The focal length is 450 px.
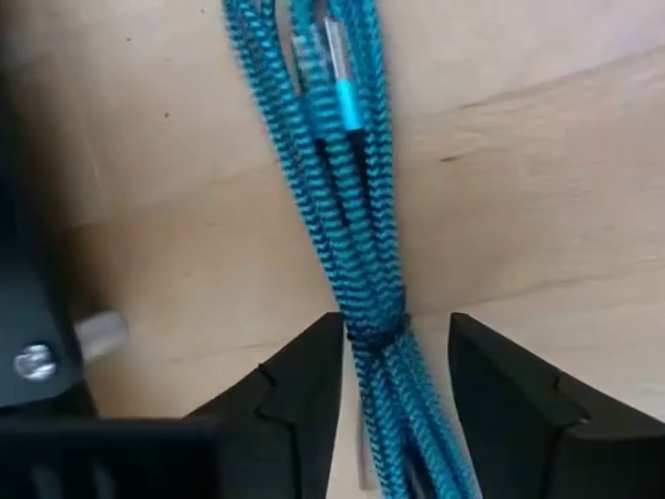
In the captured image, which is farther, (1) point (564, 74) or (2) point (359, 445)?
(2) point (359, 445)

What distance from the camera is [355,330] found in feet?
0.356

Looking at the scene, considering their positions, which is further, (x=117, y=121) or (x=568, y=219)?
(x=117, y=121)

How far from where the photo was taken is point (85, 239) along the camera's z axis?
0.445 ft

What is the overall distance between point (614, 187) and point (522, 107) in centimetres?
2.8

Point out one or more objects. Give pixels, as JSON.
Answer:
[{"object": "teal braided USB cable", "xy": [348, 208]}, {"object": "dark tie", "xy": [376, 333]}]

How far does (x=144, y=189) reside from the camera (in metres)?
0.129

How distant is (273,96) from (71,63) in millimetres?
65

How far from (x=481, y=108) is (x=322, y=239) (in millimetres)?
48

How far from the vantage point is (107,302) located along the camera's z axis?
138mm

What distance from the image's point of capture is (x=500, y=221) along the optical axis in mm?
107

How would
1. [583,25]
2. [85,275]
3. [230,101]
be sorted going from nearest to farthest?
[583,25] → [230,101] → [85,275]

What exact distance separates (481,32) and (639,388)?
9.4 cm

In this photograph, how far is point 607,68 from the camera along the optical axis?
9.5 cm

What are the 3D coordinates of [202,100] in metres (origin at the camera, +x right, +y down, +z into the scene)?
(-0.034, -0.039, 0.119)

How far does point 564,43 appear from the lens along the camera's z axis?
96mm

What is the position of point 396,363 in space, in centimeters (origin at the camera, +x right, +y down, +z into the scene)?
(1.6, 2.8, 10.9)

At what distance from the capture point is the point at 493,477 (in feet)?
0.254
